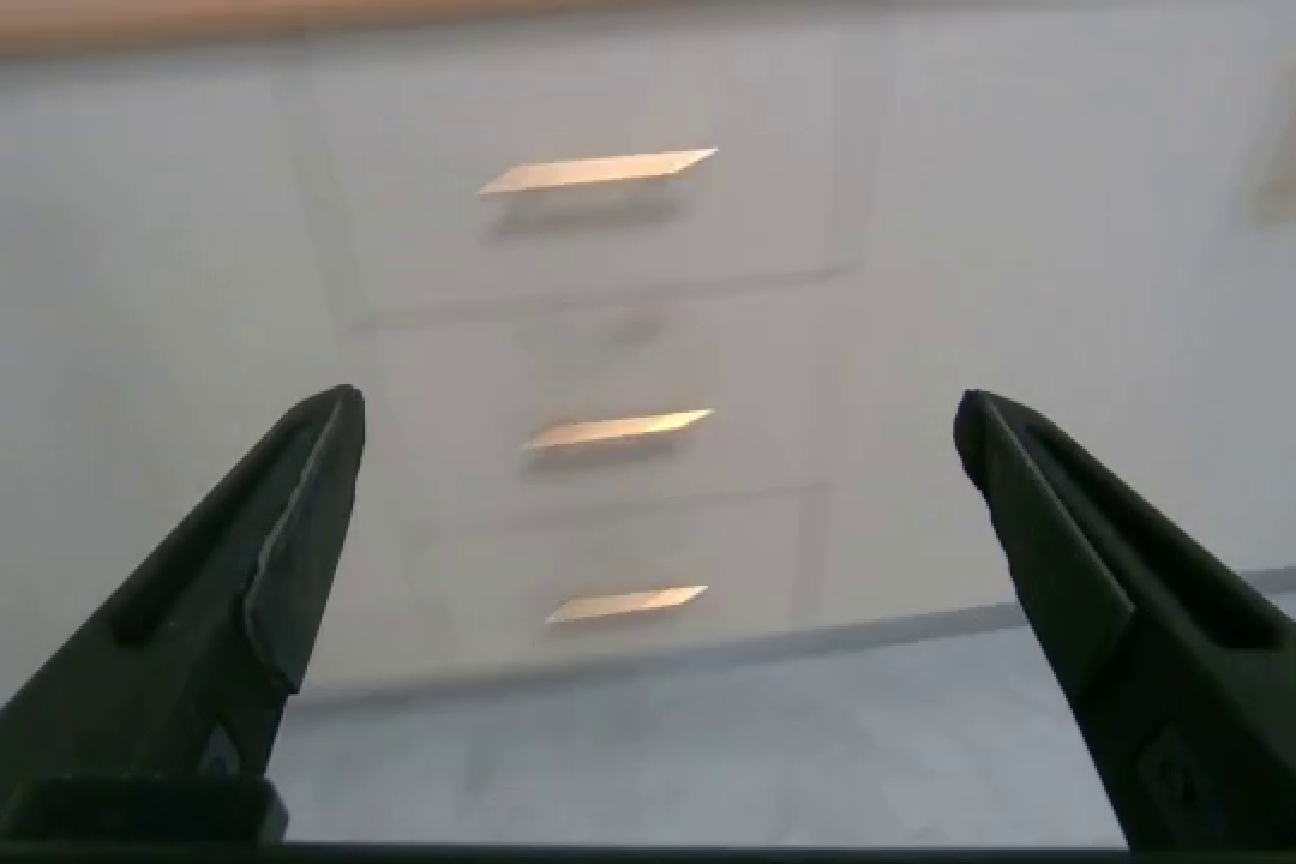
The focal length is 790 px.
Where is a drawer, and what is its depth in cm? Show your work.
Location: (459, 104)
Edge pixels: (333, 175), (831, 135)
Apparent span = sqrt((831 - 333)^2 + (175 - 135)^2) = 500 px
Real span ≈ 36.5 cm
Depth = focal length * real span / apparent span = 790 * 36.5 / 500 = 57.7 cm
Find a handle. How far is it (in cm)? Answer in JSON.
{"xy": [642, 166], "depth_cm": 58.2}
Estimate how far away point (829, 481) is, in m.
0.793
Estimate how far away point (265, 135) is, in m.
0.534
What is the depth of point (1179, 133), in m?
0.619
